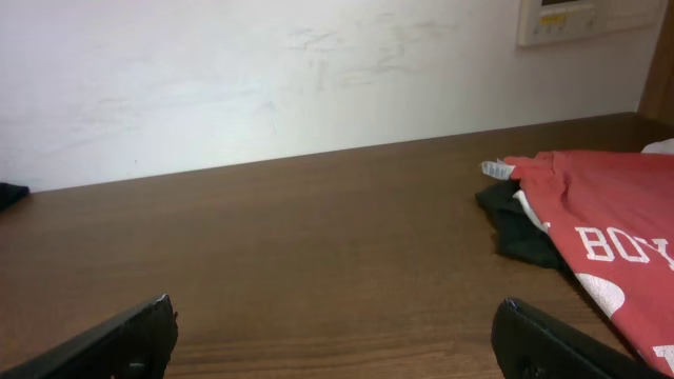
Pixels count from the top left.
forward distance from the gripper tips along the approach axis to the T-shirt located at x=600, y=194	0.266 meters
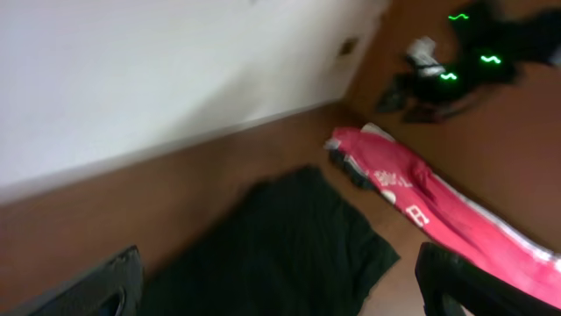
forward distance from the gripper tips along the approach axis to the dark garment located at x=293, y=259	0.313 meters
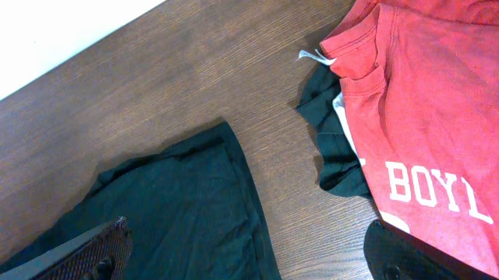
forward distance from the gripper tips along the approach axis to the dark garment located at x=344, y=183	0.169 meters
